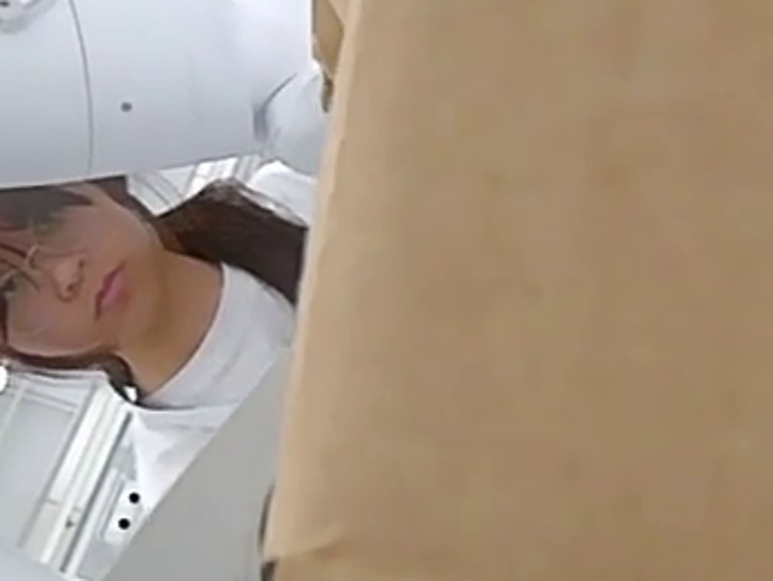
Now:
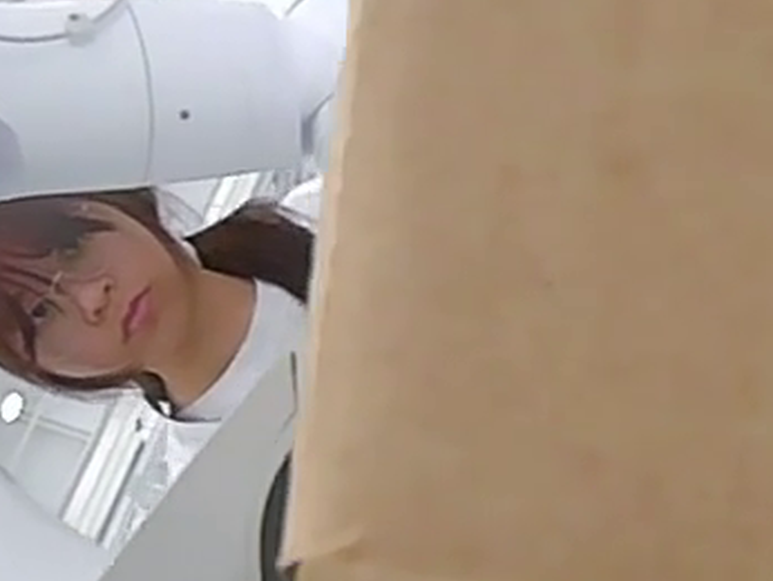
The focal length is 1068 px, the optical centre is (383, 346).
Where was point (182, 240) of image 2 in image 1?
[152, 219]
